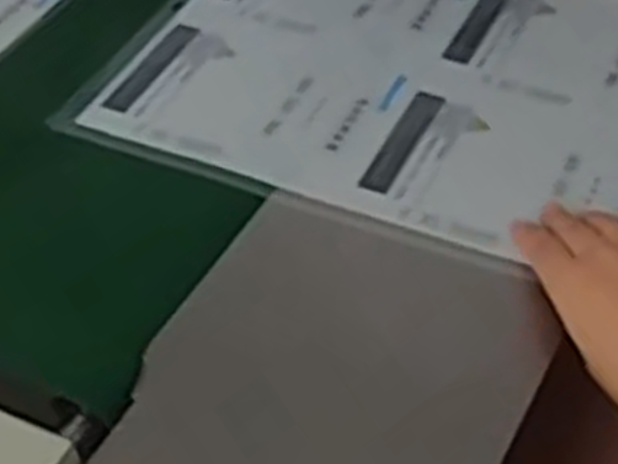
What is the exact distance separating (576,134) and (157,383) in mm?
310

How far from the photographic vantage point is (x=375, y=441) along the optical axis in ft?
1.834

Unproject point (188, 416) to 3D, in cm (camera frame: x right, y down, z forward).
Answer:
(-5.9, 9.0, 56.2)

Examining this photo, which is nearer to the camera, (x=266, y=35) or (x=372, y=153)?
(x=372, y=153)

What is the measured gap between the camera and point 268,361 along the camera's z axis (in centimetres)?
58.2

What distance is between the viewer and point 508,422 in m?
0.567

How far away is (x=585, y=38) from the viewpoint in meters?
0.783

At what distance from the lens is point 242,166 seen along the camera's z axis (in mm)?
700

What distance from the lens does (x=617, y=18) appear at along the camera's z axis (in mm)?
796

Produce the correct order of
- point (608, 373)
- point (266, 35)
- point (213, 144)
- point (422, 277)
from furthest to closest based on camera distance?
point (266, 35)
point (213, 144)
point (422, 277)
point (608, 373)

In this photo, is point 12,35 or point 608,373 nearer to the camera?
point 608,373

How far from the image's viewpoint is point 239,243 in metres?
0.650

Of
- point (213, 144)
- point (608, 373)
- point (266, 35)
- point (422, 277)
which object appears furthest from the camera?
point (266, 35)

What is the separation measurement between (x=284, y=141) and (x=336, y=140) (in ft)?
0.108

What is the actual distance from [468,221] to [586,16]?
0.228m

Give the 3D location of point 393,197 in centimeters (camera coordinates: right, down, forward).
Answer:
(5.0, -2.1, 67.9)

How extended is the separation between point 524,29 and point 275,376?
1.136ft

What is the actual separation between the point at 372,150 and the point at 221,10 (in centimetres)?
18.7

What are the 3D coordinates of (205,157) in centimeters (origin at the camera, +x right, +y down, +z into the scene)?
(-6.2, -4.5, 69.7)

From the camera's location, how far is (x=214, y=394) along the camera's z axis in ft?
1.867

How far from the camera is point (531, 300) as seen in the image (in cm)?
61.8

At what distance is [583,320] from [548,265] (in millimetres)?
48

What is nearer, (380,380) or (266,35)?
(380,380)
